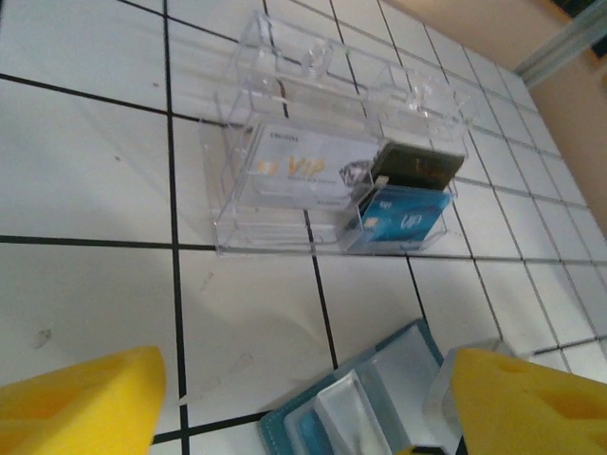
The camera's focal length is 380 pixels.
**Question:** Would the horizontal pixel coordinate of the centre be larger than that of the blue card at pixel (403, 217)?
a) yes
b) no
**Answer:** b

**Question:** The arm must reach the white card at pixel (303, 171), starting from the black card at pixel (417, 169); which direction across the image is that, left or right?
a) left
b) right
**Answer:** a

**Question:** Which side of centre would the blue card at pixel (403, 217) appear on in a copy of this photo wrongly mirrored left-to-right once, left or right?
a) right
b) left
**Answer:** b

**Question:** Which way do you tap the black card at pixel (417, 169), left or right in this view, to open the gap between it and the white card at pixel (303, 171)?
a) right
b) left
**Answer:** a

